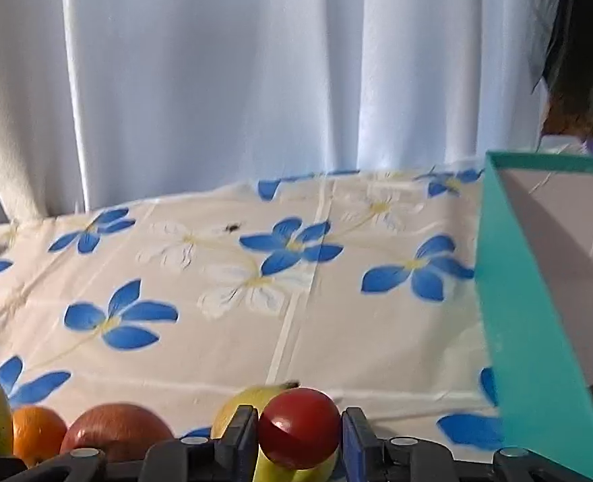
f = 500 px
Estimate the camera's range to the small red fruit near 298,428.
12.6 cm
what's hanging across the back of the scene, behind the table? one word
curtain
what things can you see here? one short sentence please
there are several fruits, a flowery tablecloth, a pale curtain, a teal-sided box and black gripper fingers.
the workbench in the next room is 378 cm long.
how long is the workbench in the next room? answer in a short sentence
the workbench in the next room is 378 cm long.
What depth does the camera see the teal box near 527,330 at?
22.2 cm
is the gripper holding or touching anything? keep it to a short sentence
it looks like it has a shiny round red fruit between its fingers.
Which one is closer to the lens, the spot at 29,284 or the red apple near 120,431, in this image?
The red apple near 120,431
